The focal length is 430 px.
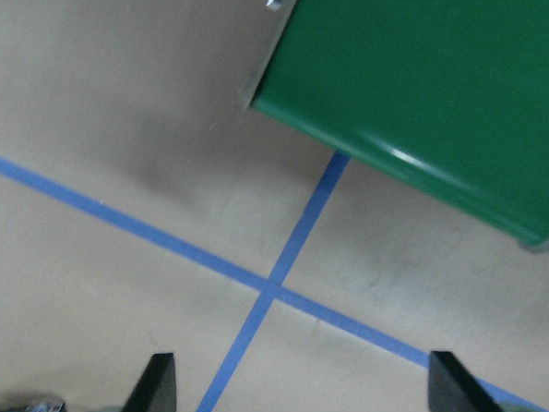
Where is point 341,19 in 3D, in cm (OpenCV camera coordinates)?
(2.7, -7.5, 17.1)

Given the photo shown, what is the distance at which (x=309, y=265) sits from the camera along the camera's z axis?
0.275 metres

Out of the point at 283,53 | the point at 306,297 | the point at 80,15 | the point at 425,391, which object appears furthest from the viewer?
the point at 425,391

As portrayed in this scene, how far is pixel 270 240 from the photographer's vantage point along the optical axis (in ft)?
0.884

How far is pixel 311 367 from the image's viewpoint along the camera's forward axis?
0.964ft

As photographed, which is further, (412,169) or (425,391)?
(425,391)

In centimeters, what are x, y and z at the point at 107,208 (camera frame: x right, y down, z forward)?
(-10.2, 0.1, 26.0)

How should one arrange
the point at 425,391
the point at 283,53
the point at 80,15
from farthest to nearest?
the point at 425,391
the point at 80,15
the point at 283,53

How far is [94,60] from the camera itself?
0.783 ft

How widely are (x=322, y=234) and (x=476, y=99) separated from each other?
122 millimetres

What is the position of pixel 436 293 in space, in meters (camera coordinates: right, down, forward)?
(0.107, 0.058, 0.282)

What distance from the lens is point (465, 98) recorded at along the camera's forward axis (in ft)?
0.594

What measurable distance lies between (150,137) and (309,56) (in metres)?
0.117

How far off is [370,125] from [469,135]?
4.4cm

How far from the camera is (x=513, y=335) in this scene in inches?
11.51

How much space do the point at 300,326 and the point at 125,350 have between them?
0.387ft

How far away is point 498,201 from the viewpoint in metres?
0.191

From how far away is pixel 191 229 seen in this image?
26.6cm

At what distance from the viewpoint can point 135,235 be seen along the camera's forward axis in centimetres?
26.5

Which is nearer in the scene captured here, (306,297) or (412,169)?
(412,169)

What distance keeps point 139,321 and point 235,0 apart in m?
0.206

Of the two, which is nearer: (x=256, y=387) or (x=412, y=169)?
(x=412, y=169)

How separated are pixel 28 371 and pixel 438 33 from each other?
1.042 feet
